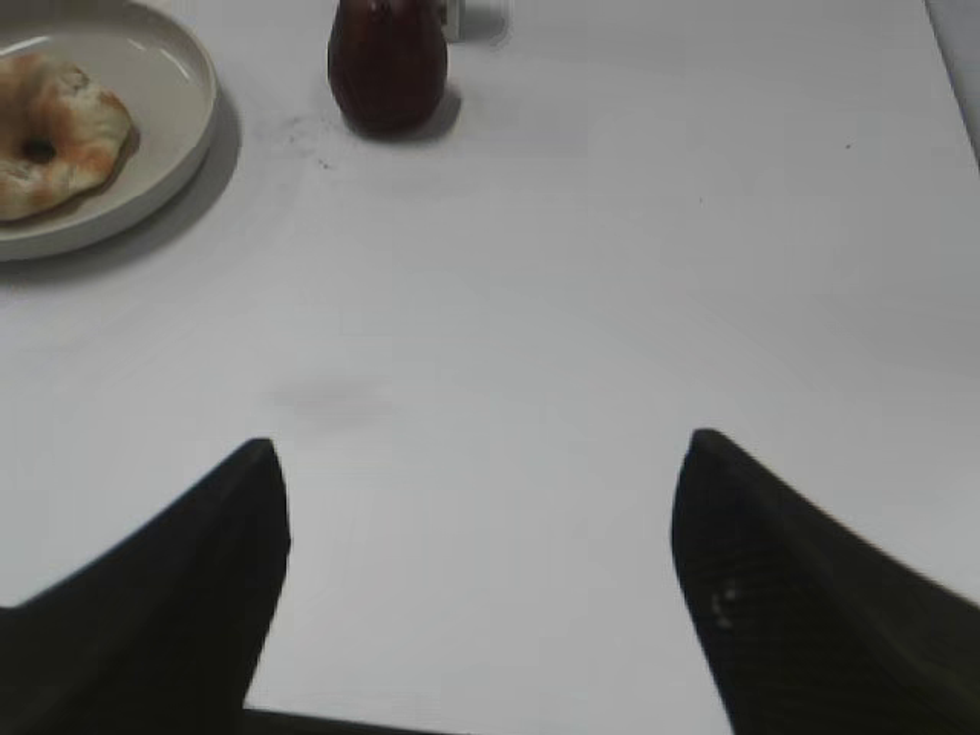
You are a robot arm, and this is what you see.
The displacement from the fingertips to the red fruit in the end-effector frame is 0.051 meters to the left, 0.037 meters up and 0.376 meters forward.
